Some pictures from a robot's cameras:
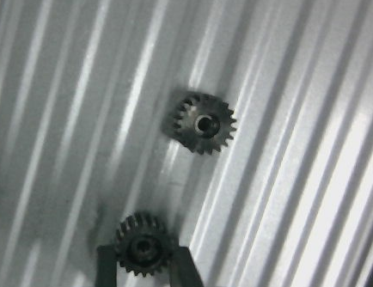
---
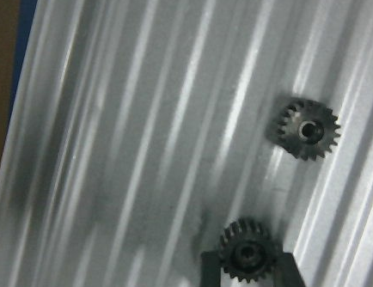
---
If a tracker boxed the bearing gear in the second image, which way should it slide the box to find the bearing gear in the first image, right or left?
left

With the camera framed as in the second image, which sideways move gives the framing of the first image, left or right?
right

